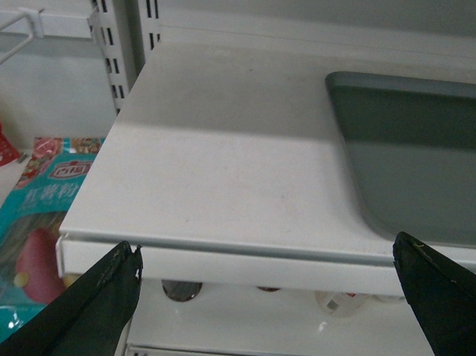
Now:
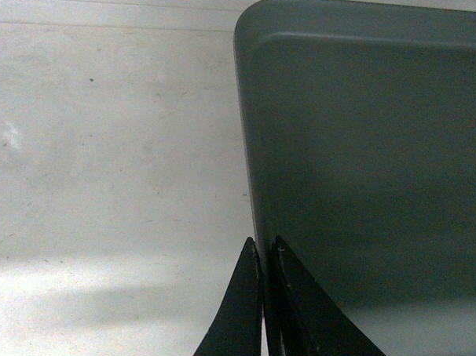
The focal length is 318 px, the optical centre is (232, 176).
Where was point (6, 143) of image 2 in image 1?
[213, 90]
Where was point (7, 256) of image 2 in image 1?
[225, 128]
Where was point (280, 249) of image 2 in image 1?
on the gripper
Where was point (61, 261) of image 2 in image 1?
[251, 133]
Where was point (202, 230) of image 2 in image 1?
[321, 132]
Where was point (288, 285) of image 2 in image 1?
on the gripper
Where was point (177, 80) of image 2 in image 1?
[298, 74]
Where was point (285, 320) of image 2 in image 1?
on the gripper
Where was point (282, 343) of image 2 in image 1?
on the gripper
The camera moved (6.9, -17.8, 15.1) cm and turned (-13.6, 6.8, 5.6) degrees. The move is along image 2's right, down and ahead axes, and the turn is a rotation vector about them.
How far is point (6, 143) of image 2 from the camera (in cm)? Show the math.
Same point in image 1: (213, 90)
Lens distortion: small
With the camera's turn undone = (213, 90) rotated by (13.6, -6.8, -5.6) degrees = (157, 4)
Disparity in x = 157 - 6 = 151 px
Pixels from centre = 157 - 232 = -75 px
Depth = (focal length * move right - pixels from centre * move ahead) / disparity = (318 * 6.9 - (-75) * 15.1) / 151 = (2194.2 - (-1132.5)) / 151 = 3326.7 / 151 = 22.0 cm
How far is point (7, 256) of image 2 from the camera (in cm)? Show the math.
Same point in image 1: (225, 128)
Lens distortion: small
With the camera's turn undone = (225, 128) rotated by (13.6, -6.8, -5.6) degrees = (176, 48)
Disparity in y = 48 - 256 = -208 px
Pixels from centre = 48 - 176 = -128 px
Depth = (focal length * move down - pixels from centre * move ahead) / disparity = (318 * (-17.8) - (-128) * 15.1) / (-208) = (-5660.4 - (-1932.8)) / (-208) = -3727.6 / (-208) = 17.9 cm
